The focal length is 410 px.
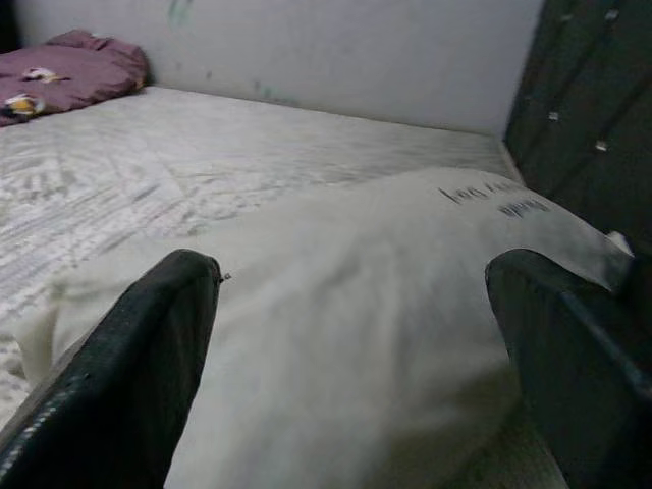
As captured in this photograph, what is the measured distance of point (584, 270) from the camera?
0.42 meters

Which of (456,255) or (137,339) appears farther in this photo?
(456,255)

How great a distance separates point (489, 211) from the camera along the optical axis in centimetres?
41.2

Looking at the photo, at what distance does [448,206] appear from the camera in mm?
408

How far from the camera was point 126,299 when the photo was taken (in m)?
0.07

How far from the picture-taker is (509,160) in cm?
108.8

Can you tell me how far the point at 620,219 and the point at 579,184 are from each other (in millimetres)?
156

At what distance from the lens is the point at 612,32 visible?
65.5 centimetres

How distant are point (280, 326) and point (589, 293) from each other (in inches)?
8.17

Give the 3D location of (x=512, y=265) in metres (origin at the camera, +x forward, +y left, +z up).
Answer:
(0.094, -0.043, -0.006)

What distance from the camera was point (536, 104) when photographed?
980 mm

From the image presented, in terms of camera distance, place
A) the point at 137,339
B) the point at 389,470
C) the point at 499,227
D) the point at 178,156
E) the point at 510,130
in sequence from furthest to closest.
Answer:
the point at 510,130 > the point at 178,156 > the point at 499,227 > the point at 389,470 > the point at 137,339

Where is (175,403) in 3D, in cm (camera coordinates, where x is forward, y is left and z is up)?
(7.6, 2.7, -3.0)

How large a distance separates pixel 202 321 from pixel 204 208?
0.67m

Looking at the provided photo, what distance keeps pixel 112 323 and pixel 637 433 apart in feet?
0.26

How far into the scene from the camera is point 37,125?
3.383 ft

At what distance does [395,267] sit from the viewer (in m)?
0.32

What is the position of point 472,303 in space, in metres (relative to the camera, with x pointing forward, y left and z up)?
(0.315, -0.112, -0.048)

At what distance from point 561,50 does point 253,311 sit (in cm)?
93.5

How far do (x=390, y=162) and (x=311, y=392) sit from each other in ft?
2.76

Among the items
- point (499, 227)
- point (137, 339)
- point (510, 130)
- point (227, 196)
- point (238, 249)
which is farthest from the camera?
point (510, 130)

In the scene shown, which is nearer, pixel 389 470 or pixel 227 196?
pixel 389 470

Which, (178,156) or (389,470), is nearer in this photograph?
(389,470)
